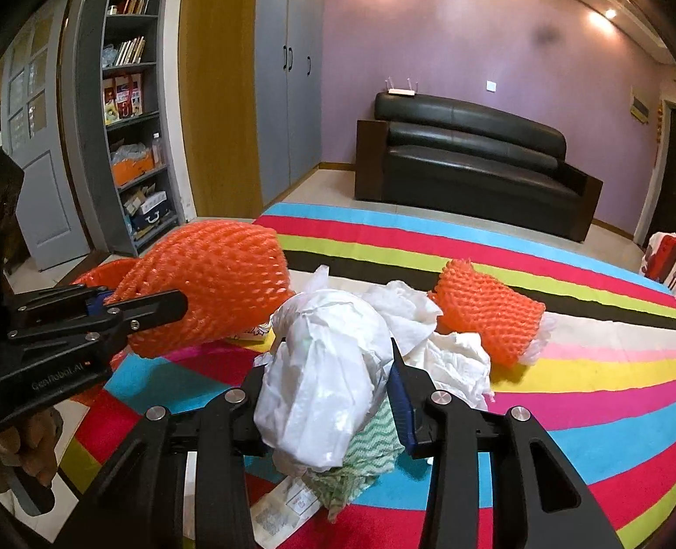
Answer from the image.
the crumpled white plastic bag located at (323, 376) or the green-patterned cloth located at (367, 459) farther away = the green-patterned cloth
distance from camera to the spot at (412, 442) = 0.063 m
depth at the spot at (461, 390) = 0.155 m
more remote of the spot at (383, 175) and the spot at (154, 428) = the spot at (383, 175)
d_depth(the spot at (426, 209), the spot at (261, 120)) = 0.451 m
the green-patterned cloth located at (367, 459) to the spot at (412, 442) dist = 0.095 m
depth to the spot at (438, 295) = 0.250 m
